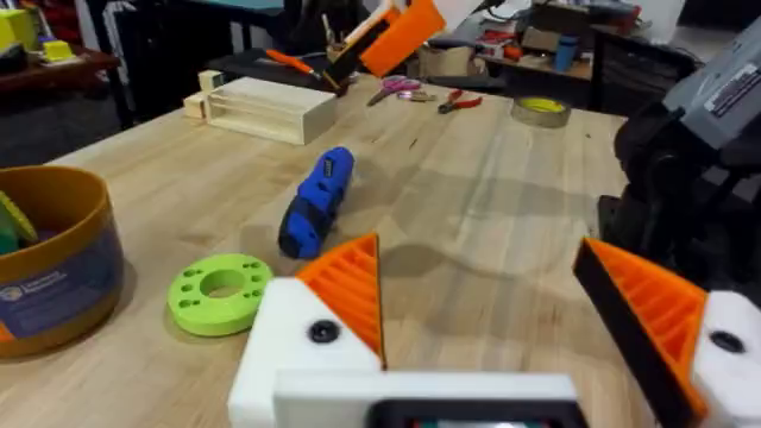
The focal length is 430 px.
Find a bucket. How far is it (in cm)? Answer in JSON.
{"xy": [62, 275], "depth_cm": 30.2}
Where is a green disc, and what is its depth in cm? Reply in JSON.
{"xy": [218, 287], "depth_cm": 39.1}
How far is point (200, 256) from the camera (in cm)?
43.3
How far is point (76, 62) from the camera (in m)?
1.315
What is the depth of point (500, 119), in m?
0.820
